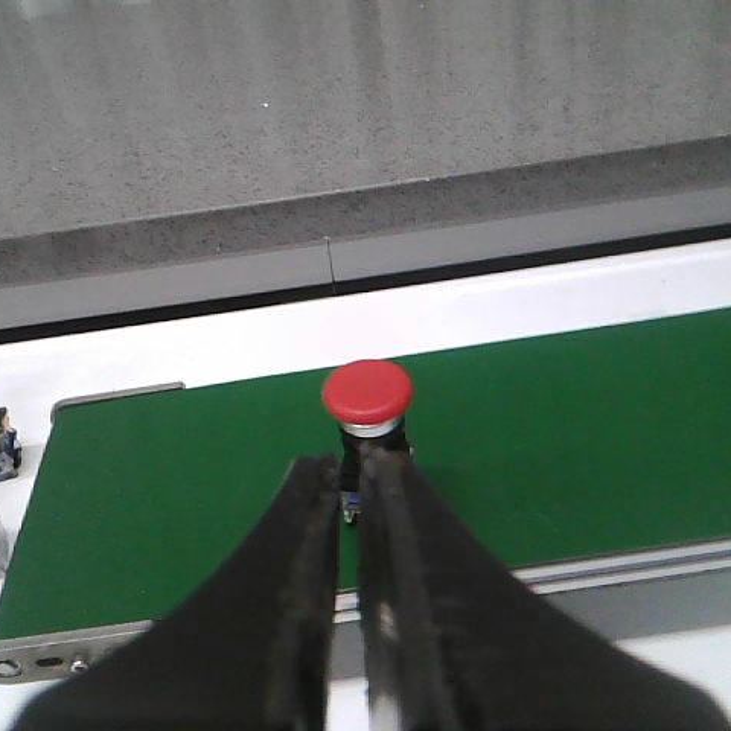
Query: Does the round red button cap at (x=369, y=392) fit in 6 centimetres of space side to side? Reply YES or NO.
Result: YES.
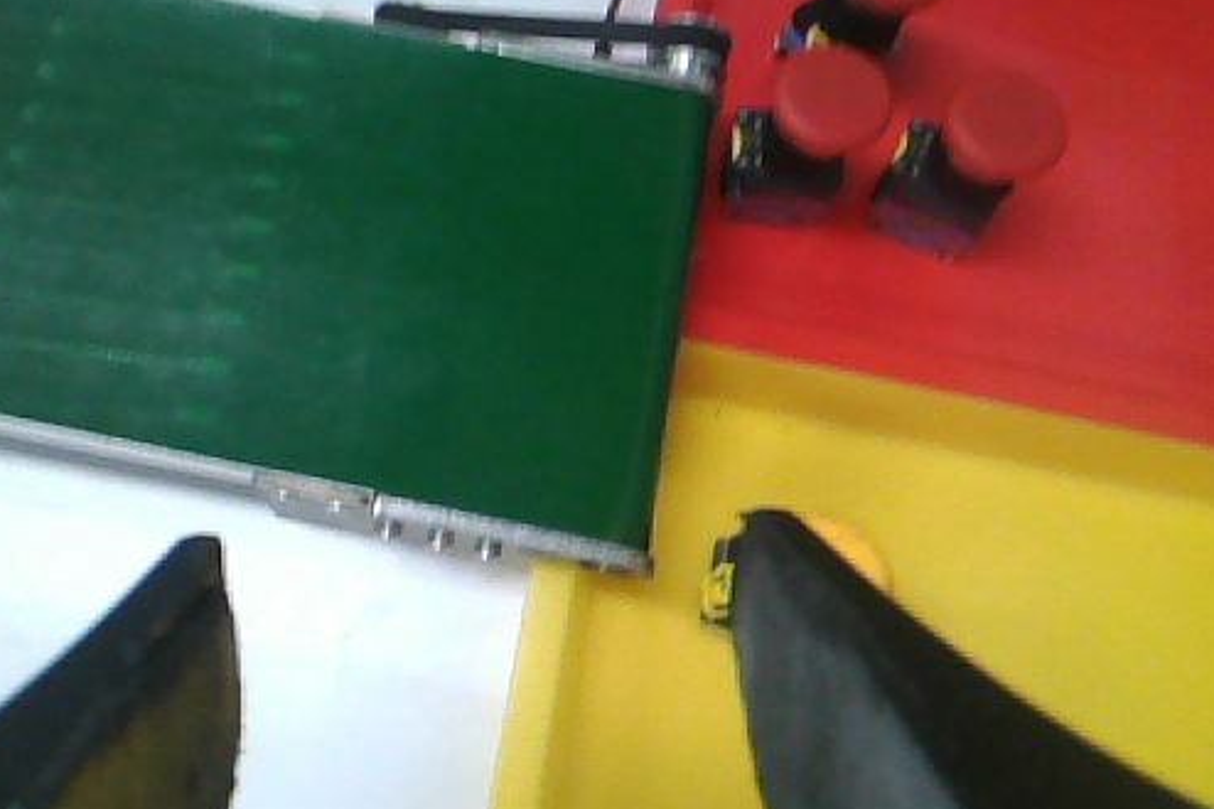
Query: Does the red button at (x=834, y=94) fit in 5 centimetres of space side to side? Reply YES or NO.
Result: YES.
